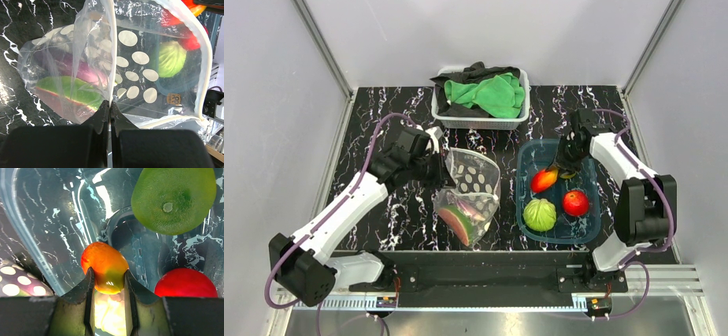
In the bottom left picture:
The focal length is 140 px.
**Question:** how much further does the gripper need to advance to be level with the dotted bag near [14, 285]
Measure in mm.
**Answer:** Estimated 53mm.

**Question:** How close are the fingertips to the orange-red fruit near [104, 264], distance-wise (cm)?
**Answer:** 1.8cm, roughly.

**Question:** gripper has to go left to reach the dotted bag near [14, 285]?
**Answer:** yes

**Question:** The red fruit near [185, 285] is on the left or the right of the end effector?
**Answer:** right

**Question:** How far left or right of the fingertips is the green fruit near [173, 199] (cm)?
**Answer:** 5.1cm right or so.

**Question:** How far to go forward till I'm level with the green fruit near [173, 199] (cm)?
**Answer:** 2.3cm from the fingertips.

